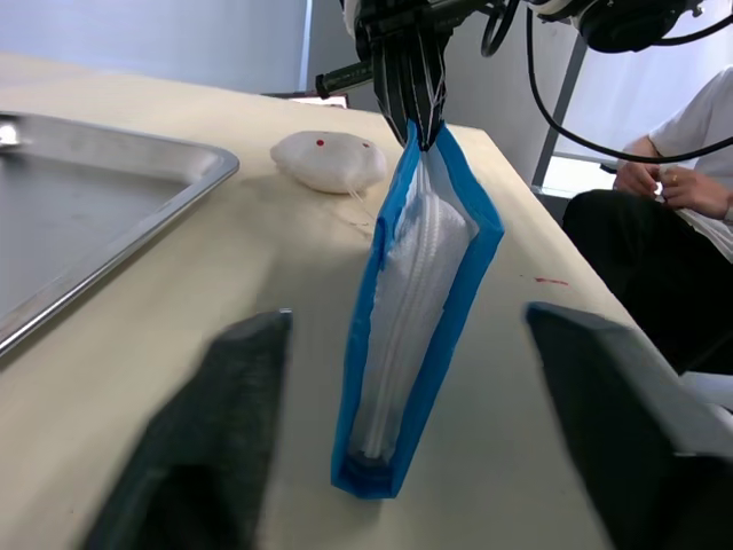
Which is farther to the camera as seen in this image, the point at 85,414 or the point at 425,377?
the point at 85,414

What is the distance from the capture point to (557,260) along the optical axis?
29.6cm

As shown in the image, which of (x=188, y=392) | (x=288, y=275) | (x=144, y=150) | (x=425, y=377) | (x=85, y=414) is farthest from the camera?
(x=144, y=150)

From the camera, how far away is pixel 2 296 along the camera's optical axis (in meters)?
0.19

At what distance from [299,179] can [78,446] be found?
0.804ft

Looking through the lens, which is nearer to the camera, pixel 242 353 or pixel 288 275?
pixel 242 353

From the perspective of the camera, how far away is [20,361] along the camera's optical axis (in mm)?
156

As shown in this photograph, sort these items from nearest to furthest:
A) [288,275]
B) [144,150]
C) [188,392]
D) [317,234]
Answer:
[188,392], [288,275], [317,234], [144,150]

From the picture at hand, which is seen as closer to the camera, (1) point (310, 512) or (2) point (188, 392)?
(2) point (188, 392)

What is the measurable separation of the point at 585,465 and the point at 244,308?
0.16 m

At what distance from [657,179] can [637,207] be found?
103mm

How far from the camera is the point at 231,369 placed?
0.07 metres

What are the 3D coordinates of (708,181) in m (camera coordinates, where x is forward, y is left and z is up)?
(0.849, -0.651, 0.179)

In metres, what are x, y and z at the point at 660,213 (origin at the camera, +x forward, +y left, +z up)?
(0.870, -0.572, 0.120)

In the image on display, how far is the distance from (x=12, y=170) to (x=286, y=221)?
0.664 ft

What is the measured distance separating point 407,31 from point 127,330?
0.643ft

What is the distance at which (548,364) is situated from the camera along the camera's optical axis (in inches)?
3.52

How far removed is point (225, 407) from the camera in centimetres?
6.2

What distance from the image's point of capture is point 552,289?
26.1 centimetres

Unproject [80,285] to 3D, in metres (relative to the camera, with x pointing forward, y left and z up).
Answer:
(0.171, 0.110, -0.004)

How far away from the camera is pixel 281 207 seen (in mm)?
308

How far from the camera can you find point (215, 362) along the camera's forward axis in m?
0.07

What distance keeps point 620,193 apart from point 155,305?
3.028ft
